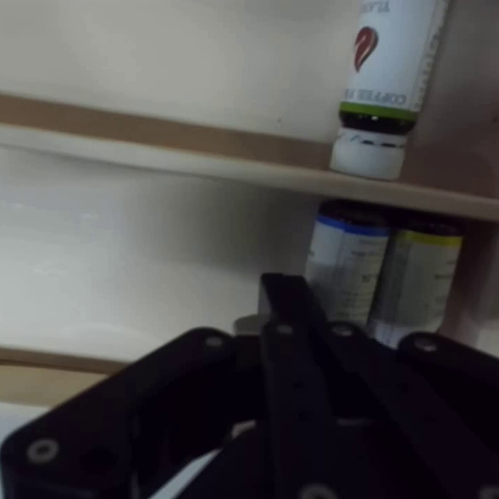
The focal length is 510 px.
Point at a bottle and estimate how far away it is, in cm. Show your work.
Pixel: (402, 23)
Opposite edges: (350, 76), (425, 92)
Span in the image = sqrt((425 - 350)^2 + (92 - 76)^2) = 77 px
Actual span ≈ 2.2 cm
Distance = focal length * actual span / span in the image = 510 * 2.2 / 77 = 14.6 cm
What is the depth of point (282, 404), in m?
0.092
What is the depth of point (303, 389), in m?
0.096
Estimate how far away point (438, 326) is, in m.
0.171
